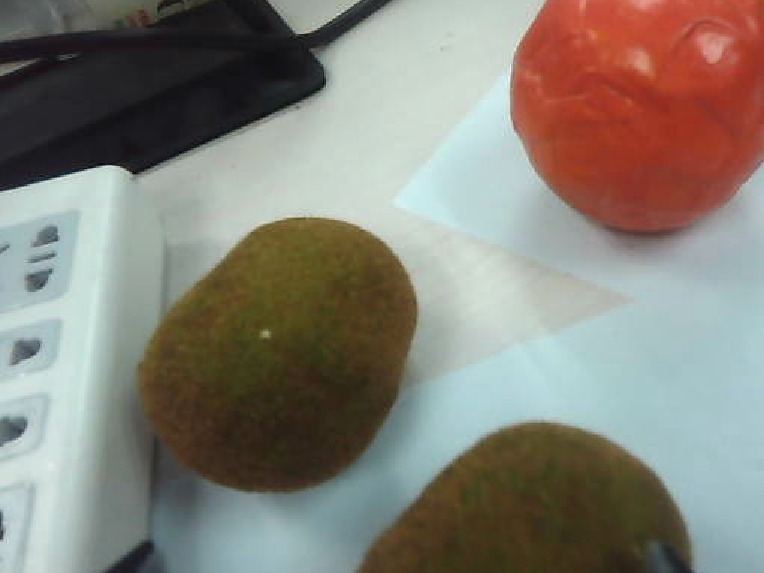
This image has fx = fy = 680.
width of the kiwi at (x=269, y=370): 67 millimetres.
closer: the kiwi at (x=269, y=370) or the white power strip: The kiwi.
